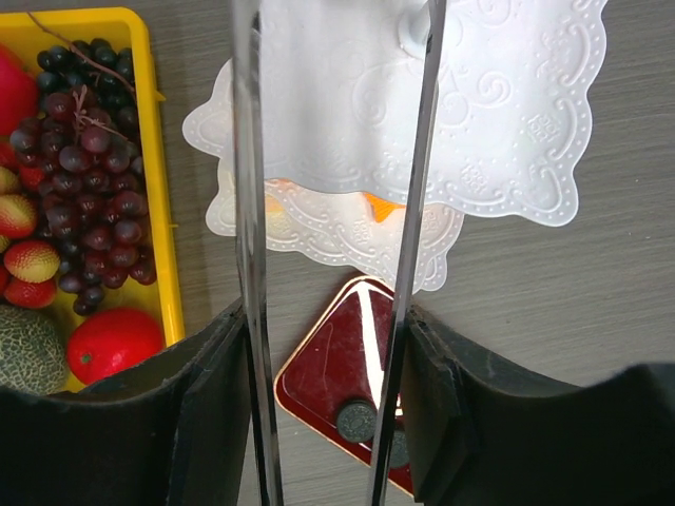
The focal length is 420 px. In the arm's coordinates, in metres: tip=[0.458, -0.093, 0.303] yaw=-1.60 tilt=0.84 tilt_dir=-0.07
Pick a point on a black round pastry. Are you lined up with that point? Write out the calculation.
Black round pastry: pixel (357, 416)
Going straight down, the gripper lands at: (318, 263)
Offset right in the image ≈ 0.040 m
Offset up in the image ≈ -0.162 m
Image right, in the arm's axes = (cos(yaw), sin(yaw)) = (cos(-1.60), sin(-1.60)) = (-0.029, -1.000)
Image up, in the arm's axes = (-sin(yaw), cos(yaw)) = (1.000, -0.029)
Move = offset right × image right + offset up × image up = 0.040 × (-0.029, -1.000) + (-0.162) × (1.000, -0.029) = (-0.163, -0.035) m
Goal = tip + move = (0.458, -0.093) + (-0.163, -0.035) = (0.295, -0.128) m
Length of the move = √((-0.163)² + (-0.035)²) = 0.167 m
Lined up (within 0.02 m)? 0.167 ≥ 0.02, so no
